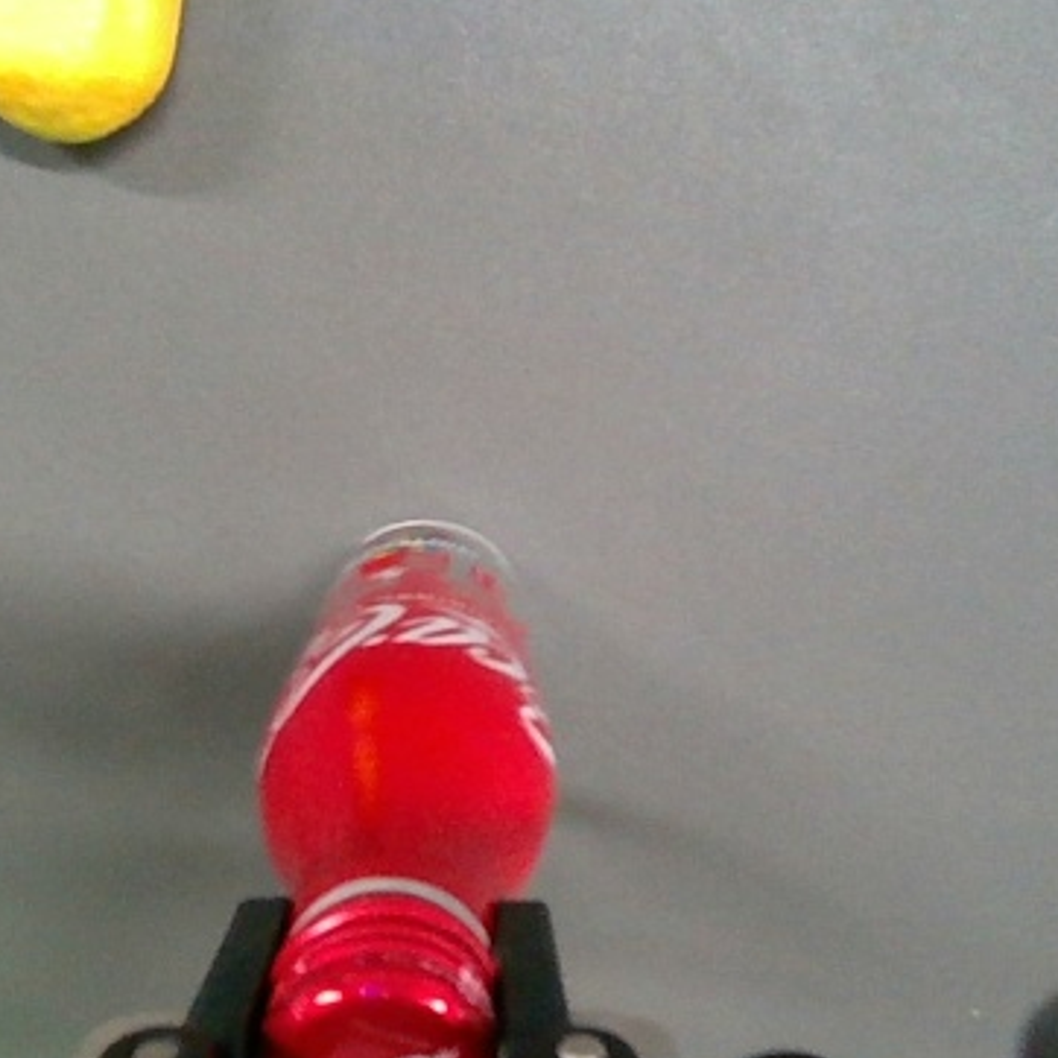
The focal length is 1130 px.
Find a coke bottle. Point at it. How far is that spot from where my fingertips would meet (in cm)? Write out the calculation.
Where the fingertips would meet: pixel (378, 964), depth ≈ 15.5 cm
Coke bottle: pixel (407, 764), depth ≈ 16.2 cm
Forward = object depth − fingertip depth = 16.2 − 15.5 = 0.7 cm
Right of the fingertips ≈ 0.4 cm
Down from the fingertips ≈ -2.6 cm
Straight-line distance = √(forward² + right² + down²) = √(0.7² + 0.4² + (-2.6)²) = 2.7 cm
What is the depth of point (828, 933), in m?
0.325
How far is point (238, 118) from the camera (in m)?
0.267
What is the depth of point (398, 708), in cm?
17.0
